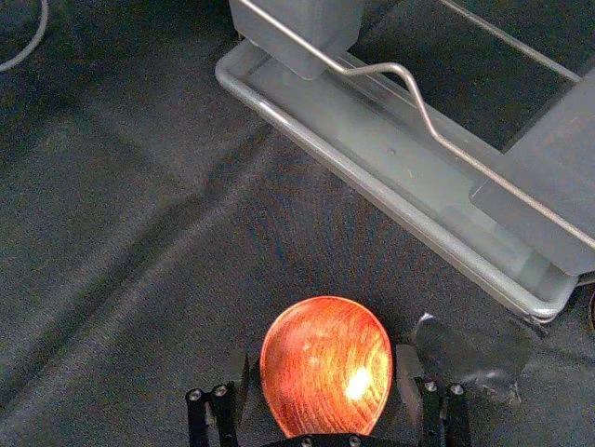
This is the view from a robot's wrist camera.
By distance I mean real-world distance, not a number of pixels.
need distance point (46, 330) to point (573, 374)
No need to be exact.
~27cm
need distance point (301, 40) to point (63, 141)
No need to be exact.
~17cm
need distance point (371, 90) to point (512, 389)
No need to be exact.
~18cm
